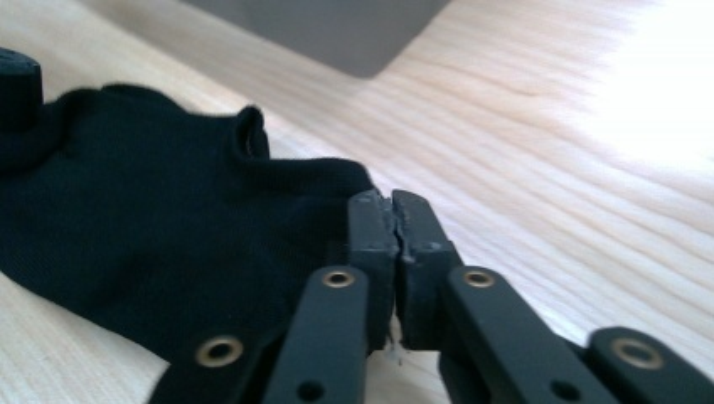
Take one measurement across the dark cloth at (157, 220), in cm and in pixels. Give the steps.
True size ≈ 9.2 cm
Edge pixels: (104, 325), (210, 117)
Apparent size = √((210 - 104)² + (325 - 117)²) = 233 px
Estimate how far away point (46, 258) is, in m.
0.129
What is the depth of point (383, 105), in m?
0.163
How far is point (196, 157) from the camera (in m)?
0.153
